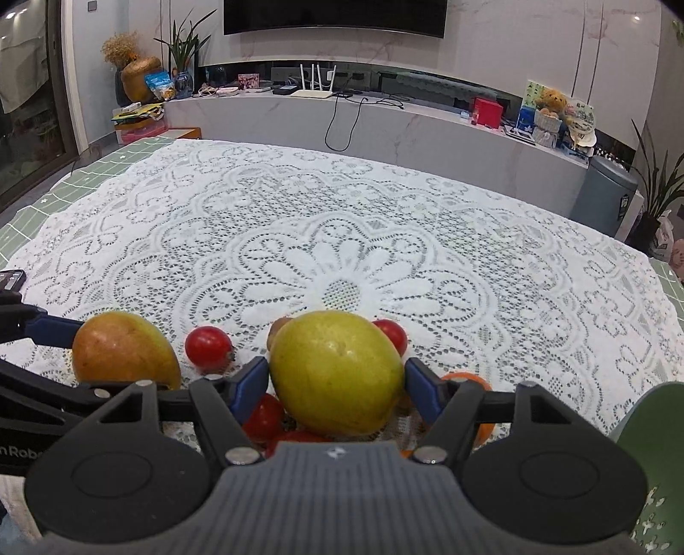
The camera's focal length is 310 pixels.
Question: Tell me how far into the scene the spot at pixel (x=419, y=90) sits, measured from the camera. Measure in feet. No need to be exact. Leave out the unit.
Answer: 5

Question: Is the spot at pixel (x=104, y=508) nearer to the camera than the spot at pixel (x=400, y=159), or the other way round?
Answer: spot at pixel (x=104, y=508)

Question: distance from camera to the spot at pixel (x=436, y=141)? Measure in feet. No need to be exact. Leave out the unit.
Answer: 4

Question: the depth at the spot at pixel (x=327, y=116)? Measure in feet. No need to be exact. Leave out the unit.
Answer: 5

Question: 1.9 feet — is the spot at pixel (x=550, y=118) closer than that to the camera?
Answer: nope

